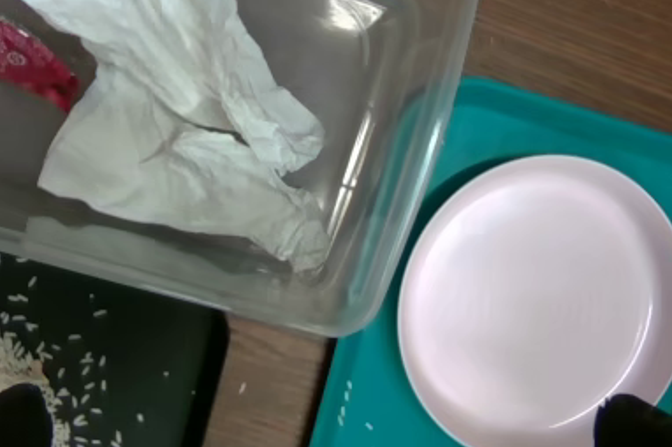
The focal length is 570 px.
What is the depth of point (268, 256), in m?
0.326
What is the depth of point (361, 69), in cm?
33.5
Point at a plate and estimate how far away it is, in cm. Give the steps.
Position in the image: (544, 301)
Endpoints: (422, 402), (662, 213)
Size in the image = √((662 - 422)² + (402 - 213)²) = 305 px
True size ≈ 19.1 cm
Distance from the camera = focal length × true size / size in the image = 570 × 19.1 / 305 = 35.7 cm
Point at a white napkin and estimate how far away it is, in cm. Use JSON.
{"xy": [141, 159], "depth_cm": 29.7}
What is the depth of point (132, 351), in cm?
32.6
